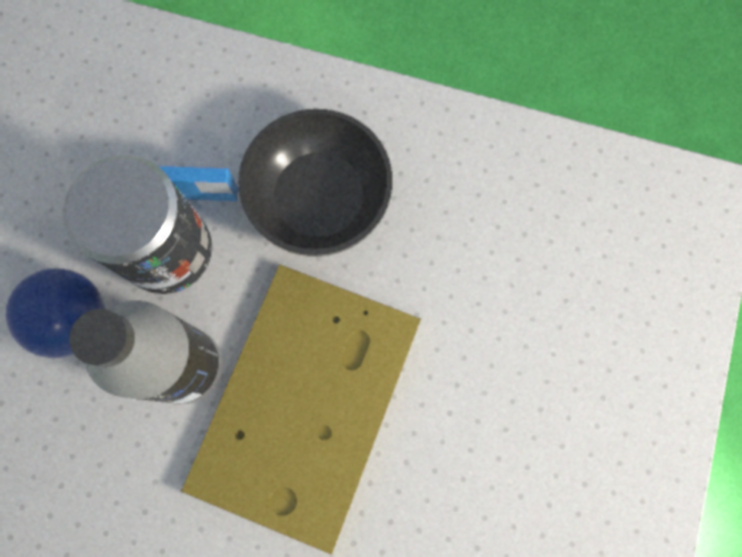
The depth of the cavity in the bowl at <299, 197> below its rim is 1.2 in.
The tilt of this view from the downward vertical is 12°.
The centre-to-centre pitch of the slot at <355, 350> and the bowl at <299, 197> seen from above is 5.2 in.
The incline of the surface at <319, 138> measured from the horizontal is 46°.
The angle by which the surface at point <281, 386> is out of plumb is 90°.
